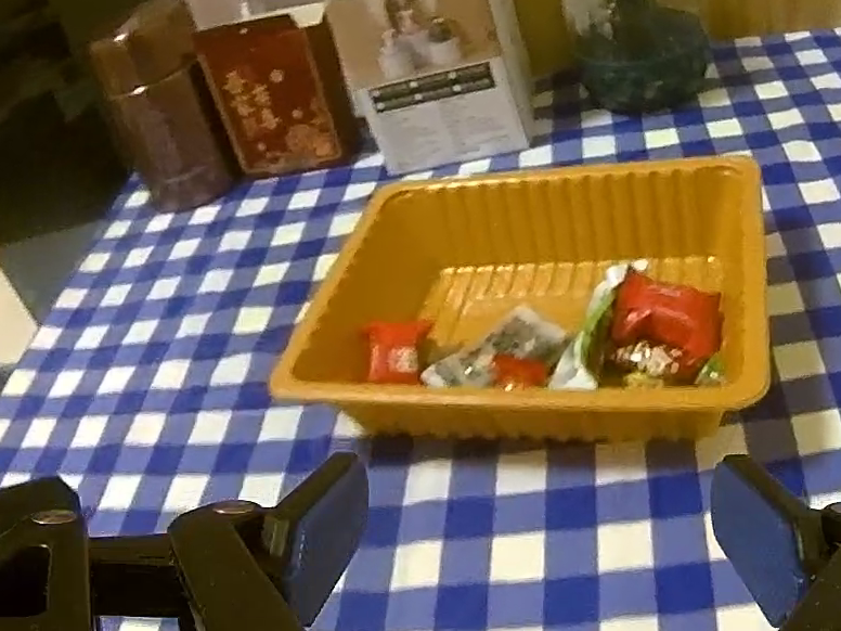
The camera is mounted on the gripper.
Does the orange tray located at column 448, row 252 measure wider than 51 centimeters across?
no
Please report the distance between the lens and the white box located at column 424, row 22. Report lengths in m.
0.628 meters
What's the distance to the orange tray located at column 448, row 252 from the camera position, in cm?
58.7 centimeters
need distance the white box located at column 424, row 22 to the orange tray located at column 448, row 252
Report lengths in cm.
19.3 centimeters
